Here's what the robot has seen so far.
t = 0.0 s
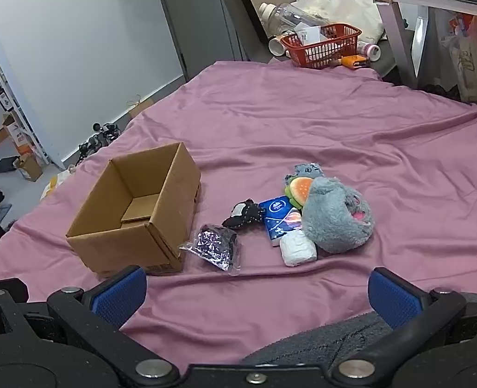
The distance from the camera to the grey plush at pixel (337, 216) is 41.3 cm.
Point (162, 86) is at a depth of 199.7 cm.
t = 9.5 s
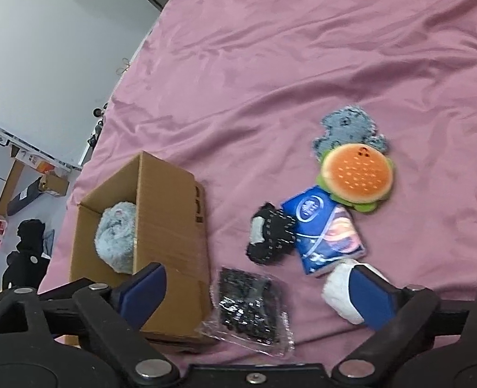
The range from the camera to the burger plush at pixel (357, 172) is 27.1 cm.
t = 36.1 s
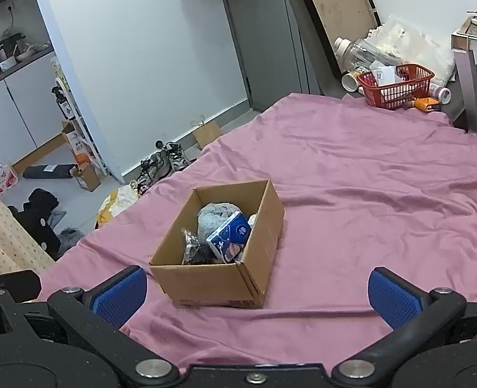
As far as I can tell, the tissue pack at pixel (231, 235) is 55.5 cm from the camera.
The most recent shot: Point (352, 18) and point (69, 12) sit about 123.1 cm from each other.
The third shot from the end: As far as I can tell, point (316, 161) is 58.6 cm from the camera.
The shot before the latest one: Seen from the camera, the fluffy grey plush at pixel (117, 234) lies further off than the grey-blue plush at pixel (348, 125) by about 9.9 cm.
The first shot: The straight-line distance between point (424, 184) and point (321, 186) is 18.6 cm.
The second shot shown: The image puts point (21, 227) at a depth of 169.1 cm.
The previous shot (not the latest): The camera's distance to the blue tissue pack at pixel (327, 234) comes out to 28.1 cm.
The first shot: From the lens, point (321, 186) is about 44.7 cm away.
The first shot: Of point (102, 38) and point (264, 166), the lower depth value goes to point (264, 166).
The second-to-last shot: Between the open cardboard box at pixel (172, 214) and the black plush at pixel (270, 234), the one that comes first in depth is the black plush.
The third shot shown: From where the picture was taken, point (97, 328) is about 6.9 cm away.
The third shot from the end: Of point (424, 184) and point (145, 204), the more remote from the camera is point (145, 204).
